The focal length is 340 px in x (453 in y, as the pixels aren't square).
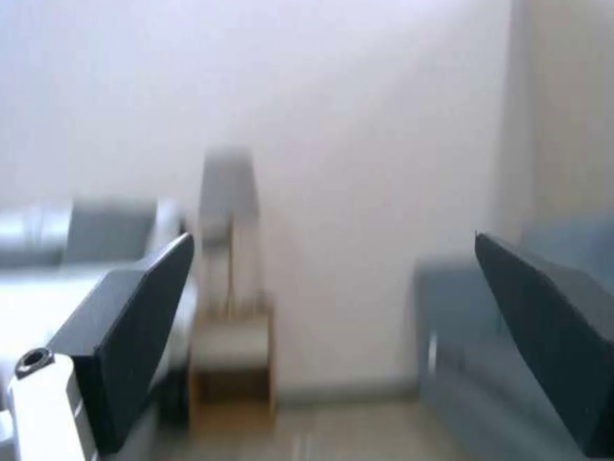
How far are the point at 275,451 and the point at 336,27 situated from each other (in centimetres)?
172.1

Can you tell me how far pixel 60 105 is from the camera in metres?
1.922

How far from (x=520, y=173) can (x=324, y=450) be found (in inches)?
65.66

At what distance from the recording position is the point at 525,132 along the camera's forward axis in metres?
2.078

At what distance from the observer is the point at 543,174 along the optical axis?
1.999m

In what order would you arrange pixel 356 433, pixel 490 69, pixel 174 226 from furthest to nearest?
pixel 490 69 > pixel 174 226 > pixel 356 433

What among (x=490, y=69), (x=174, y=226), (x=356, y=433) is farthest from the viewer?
(x=490, y=69)

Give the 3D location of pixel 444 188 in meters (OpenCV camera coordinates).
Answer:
(0.820, -0.187, 2.042)

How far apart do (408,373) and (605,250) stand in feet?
3.436

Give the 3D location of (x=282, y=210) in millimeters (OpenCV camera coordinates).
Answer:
(-143, -85, 1992)

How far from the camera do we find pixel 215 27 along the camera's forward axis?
1.965 meters

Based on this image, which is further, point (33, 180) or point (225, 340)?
point (33, 180)

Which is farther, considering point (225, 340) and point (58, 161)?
point (58, 161)

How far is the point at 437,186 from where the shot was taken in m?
2.040

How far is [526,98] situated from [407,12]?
0.824 metres

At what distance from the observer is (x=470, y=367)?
1284 mm

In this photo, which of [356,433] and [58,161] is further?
[58,161]

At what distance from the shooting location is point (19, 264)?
1.536m

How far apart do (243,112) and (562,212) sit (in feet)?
6.005

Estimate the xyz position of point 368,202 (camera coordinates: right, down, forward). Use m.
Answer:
(0.358, -0.123, 2.016)

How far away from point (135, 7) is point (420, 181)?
5.908ft

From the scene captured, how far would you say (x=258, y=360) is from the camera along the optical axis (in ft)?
5.317

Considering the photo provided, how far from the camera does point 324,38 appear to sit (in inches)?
78.96
